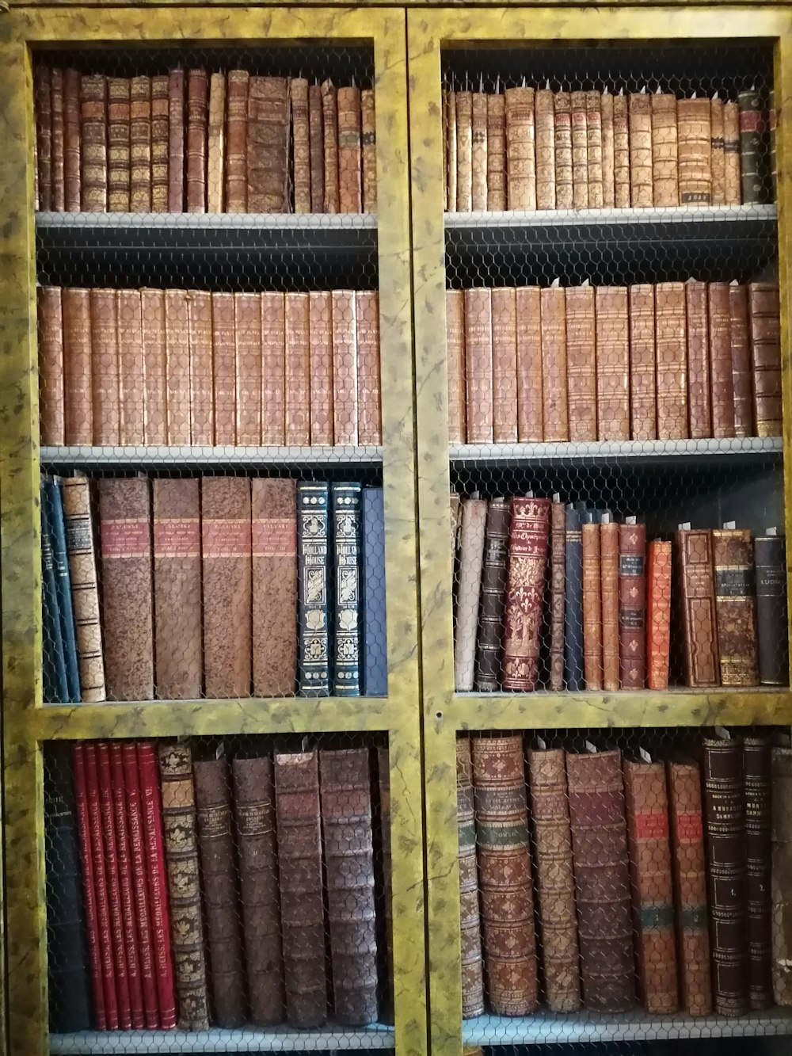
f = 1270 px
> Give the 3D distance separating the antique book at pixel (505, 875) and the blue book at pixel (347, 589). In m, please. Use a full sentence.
A string stretched from the antique book at pixel (505, 875) to the blue book at pixel (347, 589) would measure 0.4 m.
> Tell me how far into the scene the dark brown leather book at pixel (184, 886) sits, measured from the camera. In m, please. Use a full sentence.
The camera is separated from the dark brown leather book at pixel (184, 886) by 1.7 m.
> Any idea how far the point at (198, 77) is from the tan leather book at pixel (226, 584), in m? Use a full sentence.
The straight-line distance between the point at (198, 77) and the tan leather book at pixel (226, 584) is 0.7 m.
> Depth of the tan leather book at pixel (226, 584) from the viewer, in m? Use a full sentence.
From where the picture was taken, the tan leather book at pixel (226, 584) is about 1.7 m away.
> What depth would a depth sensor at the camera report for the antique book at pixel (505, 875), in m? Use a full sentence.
The z-distance from the camera to the antique book at pixel (505, 875) is 1.7 m.
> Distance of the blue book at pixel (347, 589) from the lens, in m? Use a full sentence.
The photo places the blue book at pixel (347, 589) at a depth of 1.7 m.
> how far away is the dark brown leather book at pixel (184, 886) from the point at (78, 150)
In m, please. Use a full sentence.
The distance separating the point at (78, 150) and the dark brown leather book at pixel (184, 886) is roughly 1.0 m.
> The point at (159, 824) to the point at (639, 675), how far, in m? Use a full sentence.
Taking depth into account, the point at (159, 824) and the point at (639, 675) are 0.7 m apart.
